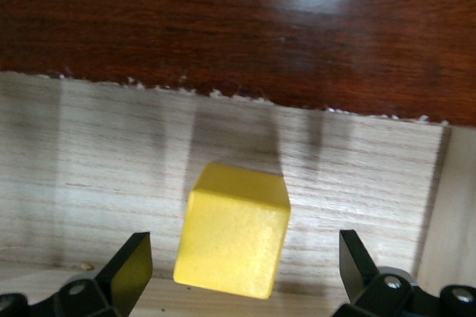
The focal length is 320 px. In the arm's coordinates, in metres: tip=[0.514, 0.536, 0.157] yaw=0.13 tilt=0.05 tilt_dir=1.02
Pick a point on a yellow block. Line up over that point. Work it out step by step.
Yellow block: pixel (237, 214)
Going straight down, the gripper lands at: (245, 236)
Gap right in the picture ~ -0.003 m
Gap up in the picture ~ 0.017 m
Picture right, in the arm's axes = (cos(yaw), sin(yaw)) = (cos(0.13), sin(0.13)) = (0.992, 0.130)
Picture up, in the arm's axes = (-sin(yaw), cos(yaw)) = (-0.130, 0.992)
Move = gap right * picture right + gap up * picture up = -0.003 * (0.992, 0.130) + 0.017 * (-0.130, 0.992) = (-0.005, 0.016) m
Target = tip + move = (0.514, 0.536) + (-0.005, 0.016) = (0.509, 0.552) m
Length of the move = sqrt((-0.005)**2 + 0.016**2) = 0.017 m
Lined up before the move (within 0.02 m)? 0.017 < 0.02, so yes
